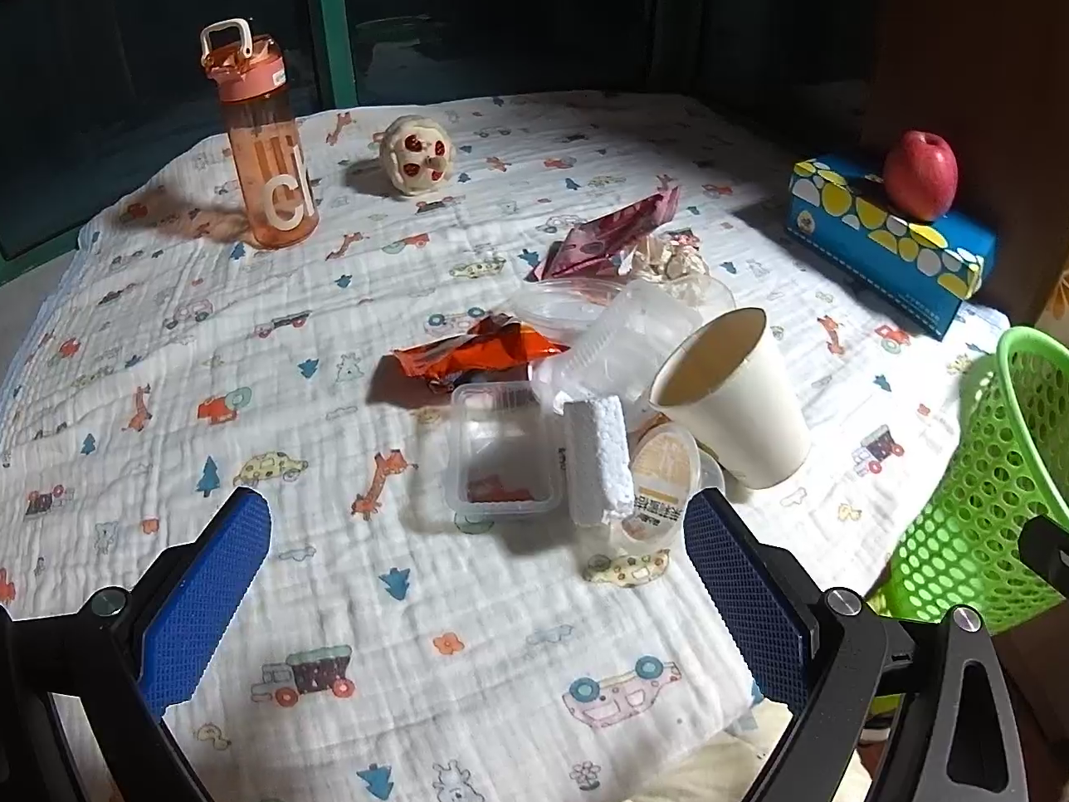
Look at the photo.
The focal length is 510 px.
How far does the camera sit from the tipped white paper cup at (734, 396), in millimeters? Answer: 223 millimeters
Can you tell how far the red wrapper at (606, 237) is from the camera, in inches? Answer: 16.1 inches
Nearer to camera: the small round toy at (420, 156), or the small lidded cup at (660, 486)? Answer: the small lidded cup
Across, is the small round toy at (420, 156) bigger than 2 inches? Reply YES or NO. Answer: YES
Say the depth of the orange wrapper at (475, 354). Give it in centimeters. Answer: 32.5 centimeters
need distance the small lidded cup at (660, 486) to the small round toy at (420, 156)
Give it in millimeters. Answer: 416 millimeters
